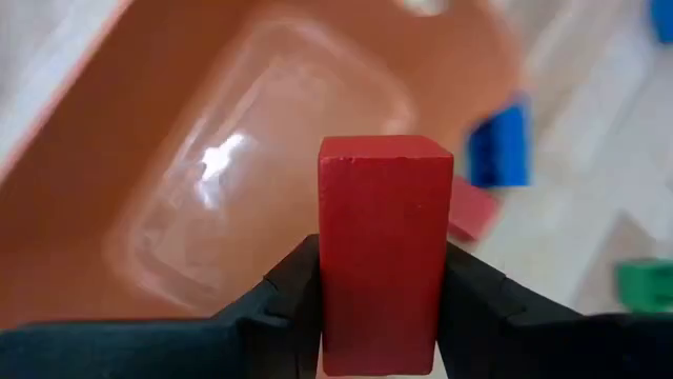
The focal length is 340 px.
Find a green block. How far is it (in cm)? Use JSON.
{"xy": [644, 275], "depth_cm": 24.0}
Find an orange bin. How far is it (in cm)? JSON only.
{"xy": [158, 190], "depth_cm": 17.6}
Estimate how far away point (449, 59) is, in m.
0.17
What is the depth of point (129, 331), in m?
0.04
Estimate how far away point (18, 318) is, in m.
0.12
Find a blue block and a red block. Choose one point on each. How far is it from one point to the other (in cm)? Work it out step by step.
Blue block: pixel (498, 147), depth: about 20.0 cm
Red block: pixel (386, 173), depth: about 7.2 cm
Difference in the image plane: about 8.7 cm
Depth difference = 20.0 - 7.2 = 12.8 cm
Distance = sqrt(difference in the image plane^2 + depth difference^2) = sqrt(8.7^2 + 12.8^2) = 15.5 cm
